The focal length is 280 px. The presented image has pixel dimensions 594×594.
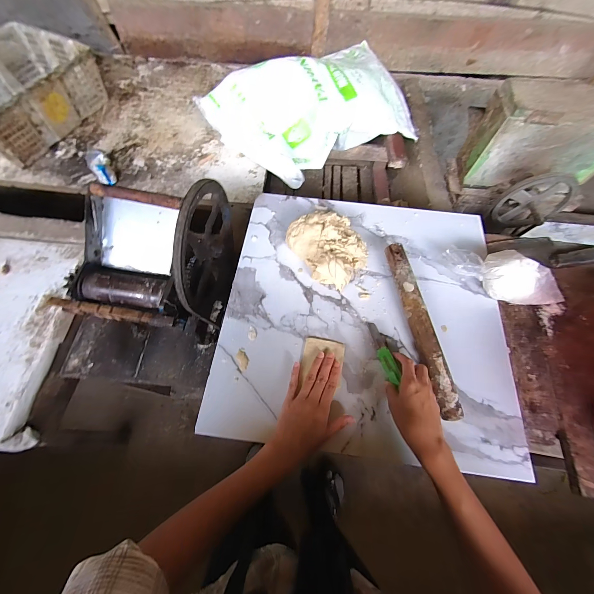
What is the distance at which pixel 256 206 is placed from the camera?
61.4 centimetres

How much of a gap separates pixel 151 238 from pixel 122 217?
6.7 centimetres

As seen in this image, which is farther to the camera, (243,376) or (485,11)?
(485,11)

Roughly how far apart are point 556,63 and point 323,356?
1801 millimetres

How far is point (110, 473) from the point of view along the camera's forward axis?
1.112 meters

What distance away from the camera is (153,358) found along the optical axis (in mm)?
683

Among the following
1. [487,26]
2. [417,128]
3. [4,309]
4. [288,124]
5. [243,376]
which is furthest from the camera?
[487,26]

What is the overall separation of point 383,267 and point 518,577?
1.424 feet

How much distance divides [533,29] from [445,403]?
5.502 feet

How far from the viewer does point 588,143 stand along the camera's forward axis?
0.744 meters

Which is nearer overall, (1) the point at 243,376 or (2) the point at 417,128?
(1) the point at 243,376

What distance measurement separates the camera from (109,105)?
3.493 ft

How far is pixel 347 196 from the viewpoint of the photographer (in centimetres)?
115.9

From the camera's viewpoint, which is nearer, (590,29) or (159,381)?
(159,381)

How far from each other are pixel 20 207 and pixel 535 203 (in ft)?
5.639

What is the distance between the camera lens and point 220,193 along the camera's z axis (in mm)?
553

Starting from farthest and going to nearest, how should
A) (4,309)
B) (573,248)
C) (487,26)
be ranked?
(487,26) > (4,309) > (573,248)

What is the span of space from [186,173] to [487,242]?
0.908 metres

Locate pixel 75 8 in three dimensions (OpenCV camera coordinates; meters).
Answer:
(-0.876, -1.140, 1.098)

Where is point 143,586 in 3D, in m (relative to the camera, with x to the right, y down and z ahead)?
(-0.137, 0.257, 0.247)

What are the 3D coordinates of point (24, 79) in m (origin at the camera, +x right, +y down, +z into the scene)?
(-1.030, -0.824, 1.050)

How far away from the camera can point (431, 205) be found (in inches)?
36.06

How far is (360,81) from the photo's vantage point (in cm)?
86.0
